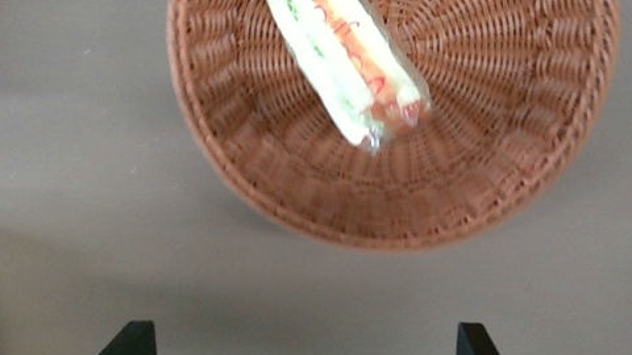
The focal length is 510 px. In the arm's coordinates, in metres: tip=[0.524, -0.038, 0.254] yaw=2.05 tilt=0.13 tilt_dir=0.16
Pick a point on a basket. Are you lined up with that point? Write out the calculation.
Basket: at (515, 15)
Where the gripper would land: (343, 143)
Gap right in the image: about 0.122 m
Gap up in the image: about 0.094 m
Image right, in the arm's axes = (cos(yaw), sin(yaw)) = (cos(2.05), sin(2.05)) = (-0.461, 0.887)
Image up, in the arm's axes = (-sin(yaw), cos(yaw)) = (-0.887, -0.461)
Move = gap right * image right + gap up * image up = 0.122 * (-0.461, 0.887) + 0.094 * (-0.887, -0.461) = (-0.140, 0.065) m
New position = tip + move = (0.524, -0.038) + (-0.140, 0.065) = (0.384, 0.027) m
Length of the move = sqrt((-0.140)^2 + 0.065^2) = 0.154 m
Lined up (within 0.02 m)? 0.154 >= 0.02, so no
